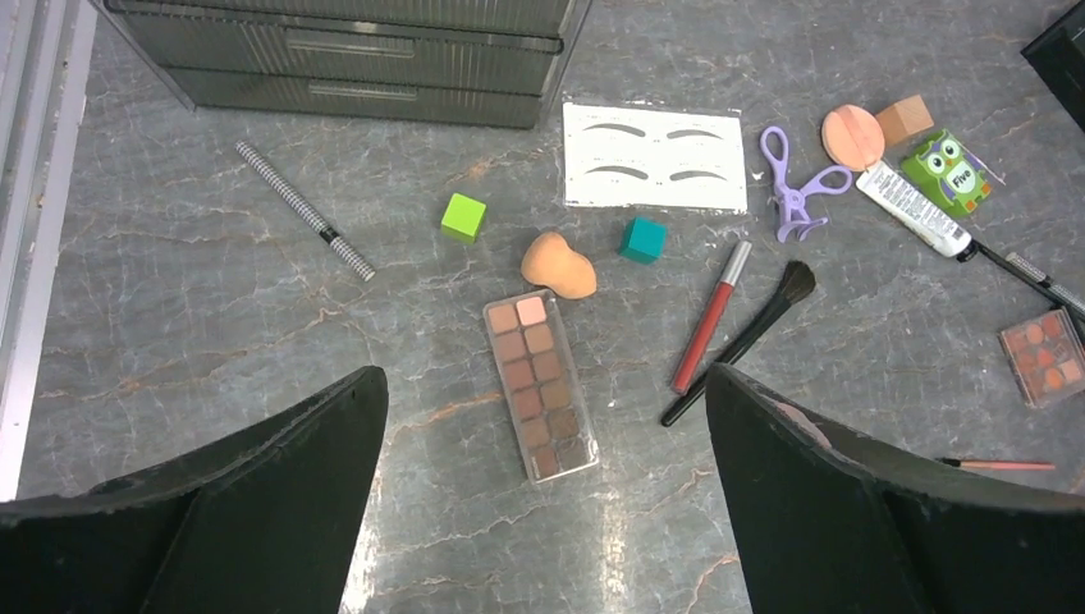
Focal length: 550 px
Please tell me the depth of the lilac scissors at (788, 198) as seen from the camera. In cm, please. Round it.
44 cm.
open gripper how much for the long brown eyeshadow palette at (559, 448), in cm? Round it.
5 cm.
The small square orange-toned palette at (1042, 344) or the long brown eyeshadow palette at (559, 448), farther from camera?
The small square orange-toned palette.
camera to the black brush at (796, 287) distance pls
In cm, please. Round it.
44 cm.
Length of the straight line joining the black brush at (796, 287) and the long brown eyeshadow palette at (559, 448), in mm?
227 mm.
